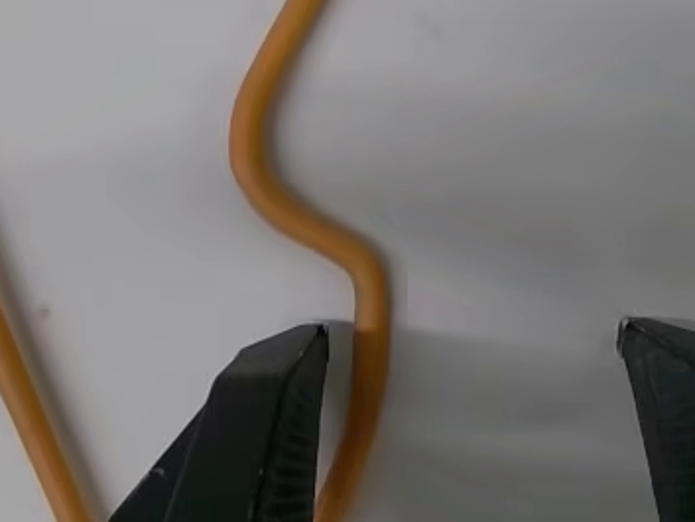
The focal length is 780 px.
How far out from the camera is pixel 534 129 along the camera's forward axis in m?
0.11

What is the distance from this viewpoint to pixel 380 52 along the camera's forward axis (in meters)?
0.11

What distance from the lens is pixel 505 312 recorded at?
0.11 m

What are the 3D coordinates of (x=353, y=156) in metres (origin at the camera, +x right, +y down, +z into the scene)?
(0.001, -0.015, 0.110)

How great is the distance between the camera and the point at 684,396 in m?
0.08

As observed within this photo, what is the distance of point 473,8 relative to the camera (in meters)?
0.11

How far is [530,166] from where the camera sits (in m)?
0.11

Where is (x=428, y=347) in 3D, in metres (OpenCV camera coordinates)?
(0.012, 0.012, 0.111)

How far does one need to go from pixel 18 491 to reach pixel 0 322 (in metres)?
0.03

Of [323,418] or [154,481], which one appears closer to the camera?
[154,481]

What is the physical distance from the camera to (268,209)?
0.364ft

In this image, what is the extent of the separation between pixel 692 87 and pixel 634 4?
0.047 feet

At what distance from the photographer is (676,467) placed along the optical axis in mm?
81

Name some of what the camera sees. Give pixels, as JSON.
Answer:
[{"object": "orange wire", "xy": [278, 207]}]

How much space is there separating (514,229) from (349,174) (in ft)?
0.08

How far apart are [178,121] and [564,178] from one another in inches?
2.19
